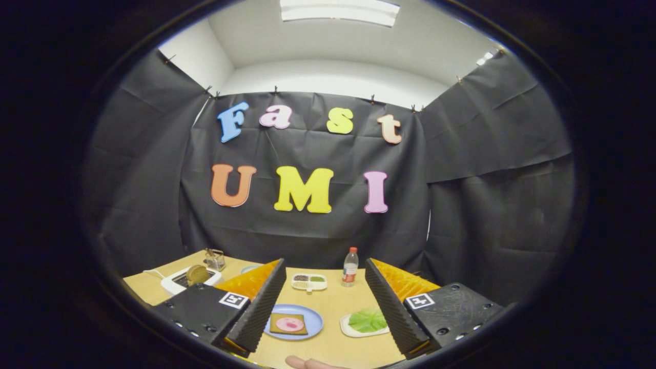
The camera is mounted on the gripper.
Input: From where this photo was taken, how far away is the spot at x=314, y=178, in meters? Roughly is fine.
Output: 1.03 m.
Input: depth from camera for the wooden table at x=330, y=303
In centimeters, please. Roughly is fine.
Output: 48 cm.
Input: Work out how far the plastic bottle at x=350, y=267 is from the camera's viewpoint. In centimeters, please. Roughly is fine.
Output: 63 cm.
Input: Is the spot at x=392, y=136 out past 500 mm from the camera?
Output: Yes.
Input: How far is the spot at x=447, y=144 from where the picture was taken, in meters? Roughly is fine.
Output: 0.90 m.
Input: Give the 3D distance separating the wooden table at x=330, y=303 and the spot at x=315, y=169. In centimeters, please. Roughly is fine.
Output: 86 cm.
